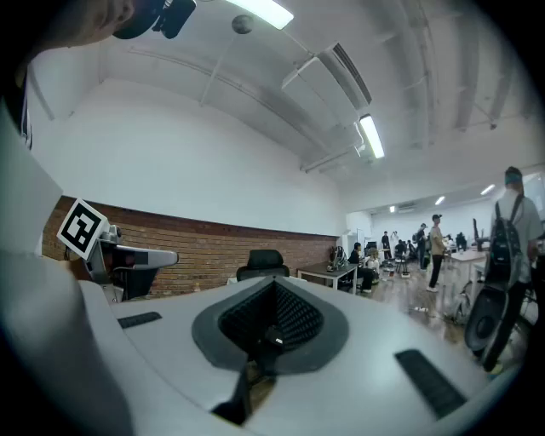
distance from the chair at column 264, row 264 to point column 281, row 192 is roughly 1.29 m
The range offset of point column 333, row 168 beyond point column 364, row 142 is 1.16 m.
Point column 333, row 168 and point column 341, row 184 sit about 0.93 m from each other.
